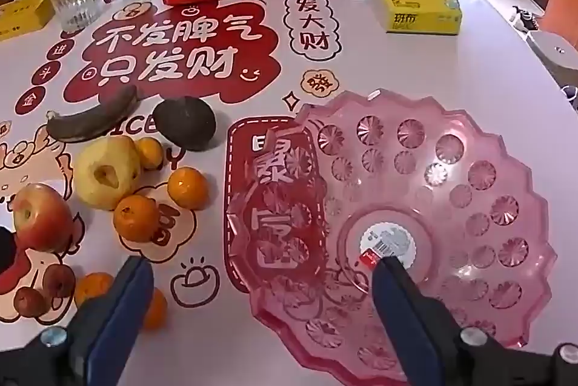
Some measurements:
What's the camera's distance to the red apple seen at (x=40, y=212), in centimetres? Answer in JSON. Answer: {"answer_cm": 30.2}
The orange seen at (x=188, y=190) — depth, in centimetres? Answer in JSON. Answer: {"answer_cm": 33.7}
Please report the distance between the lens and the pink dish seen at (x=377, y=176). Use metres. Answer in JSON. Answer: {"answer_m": 0.353}
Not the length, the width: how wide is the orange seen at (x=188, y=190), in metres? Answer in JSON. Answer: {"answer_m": 0.039}
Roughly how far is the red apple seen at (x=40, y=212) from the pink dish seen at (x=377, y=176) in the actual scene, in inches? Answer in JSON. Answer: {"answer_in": 12.9}
